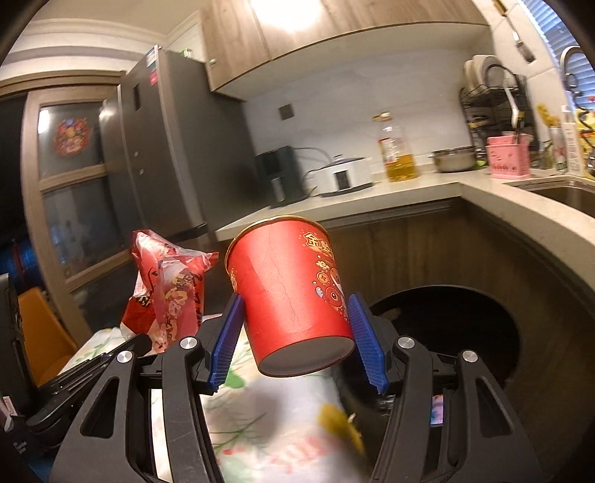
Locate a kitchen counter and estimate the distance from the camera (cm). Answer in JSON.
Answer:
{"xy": [372, 197], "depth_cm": 72.3}

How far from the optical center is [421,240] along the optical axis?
2.364 ft

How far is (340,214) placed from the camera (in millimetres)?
783

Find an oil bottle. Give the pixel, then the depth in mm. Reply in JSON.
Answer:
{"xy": [396, 152], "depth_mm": 934}

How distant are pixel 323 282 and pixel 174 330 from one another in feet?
0.443

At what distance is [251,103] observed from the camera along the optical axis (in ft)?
4.238

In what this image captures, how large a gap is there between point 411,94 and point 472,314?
1248mm

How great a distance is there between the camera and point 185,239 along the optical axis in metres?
0.913

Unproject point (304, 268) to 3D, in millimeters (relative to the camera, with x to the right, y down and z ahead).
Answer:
(4, 13, 113)

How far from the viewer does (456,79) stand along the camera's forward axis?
82.2 centimetres

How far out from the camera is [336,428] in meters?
0.214

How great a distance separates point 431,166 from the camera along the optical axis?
1.070 m

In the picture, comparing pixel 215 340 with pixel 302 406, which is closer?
pixel 215 340

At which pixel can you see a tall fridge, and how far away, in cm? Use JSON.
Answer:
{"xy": [167, 149], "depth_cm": 78.8}

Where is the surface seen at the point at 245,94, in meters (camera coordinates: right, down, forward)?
(-0.310, -0.914, 1.172)

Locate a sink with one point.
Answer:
(558,193)

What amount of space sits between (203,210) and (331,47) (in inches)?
39.25

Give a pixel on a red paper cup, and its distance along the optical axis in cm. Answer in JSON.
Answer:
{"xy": [288, 301], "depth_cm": 10.2}

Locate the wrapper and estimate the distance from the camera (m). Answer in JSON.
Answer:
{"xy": [167, 286], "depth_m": 0.163}

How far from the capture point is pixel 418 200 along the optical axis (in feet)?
2.187

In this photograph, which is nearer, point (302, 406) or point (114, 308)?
point (302, 406)

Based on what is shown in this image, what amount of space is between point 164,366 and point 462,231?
0.857m
